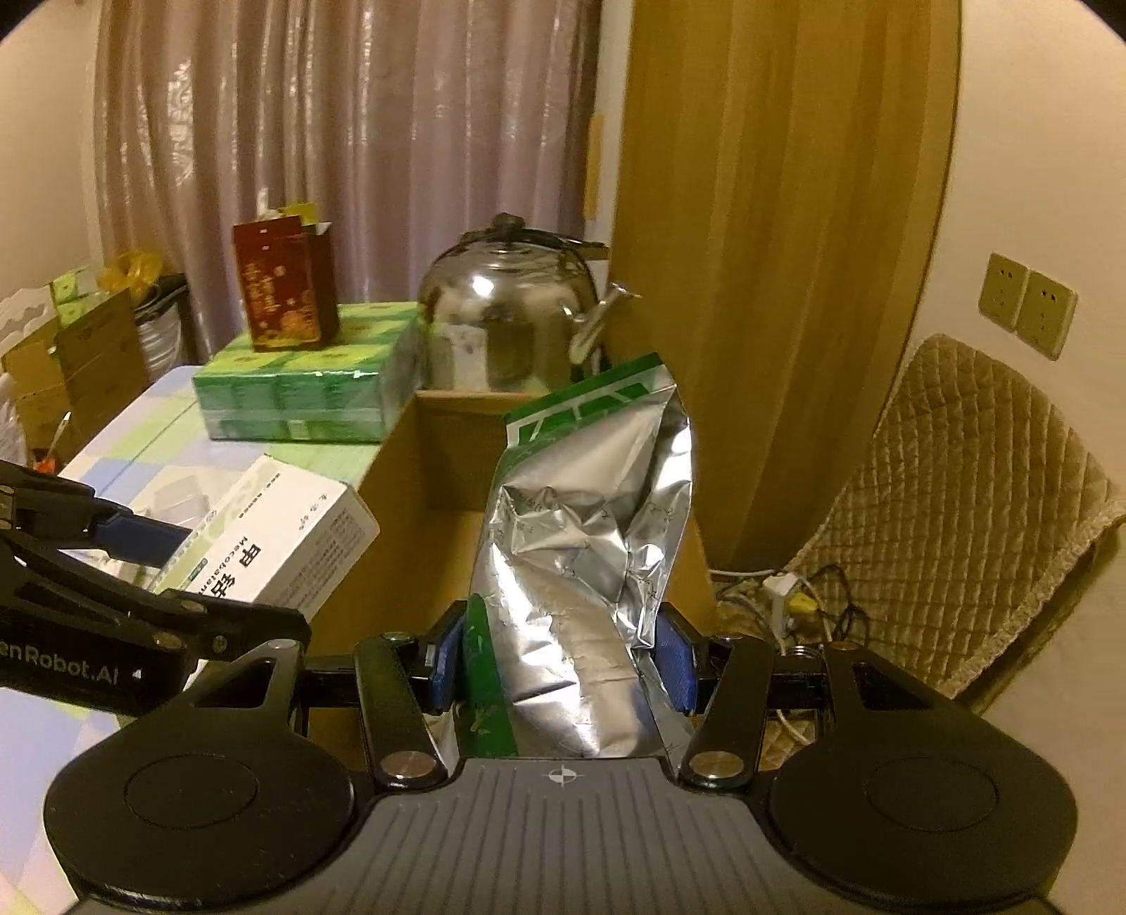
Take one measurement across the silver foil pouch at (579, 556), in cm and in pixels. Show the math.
Actual size ~ 4.7 cm
Opposite edges: (479, 545), (671, 566)
Size in pixels = sqrt((671 - 479)**2 + (566 - 545)**2) = 193 px
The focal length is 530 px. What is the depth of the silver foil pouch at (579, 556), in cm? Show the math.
Distance from the camera = focal length * actual size / size in pixels = 530 * 4.7 / 193 = 12.9 cm
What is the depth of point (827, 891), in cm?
3.5
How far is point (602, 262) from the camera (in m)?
0.671
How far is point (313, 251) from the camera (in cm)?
51.7
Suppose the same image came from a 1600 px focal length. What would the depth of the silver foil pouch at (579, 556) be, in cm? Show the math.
Distance from the camera = focal length * actual size / size in pixels = 1600 * 4.7 / 193 = 39.0 cm
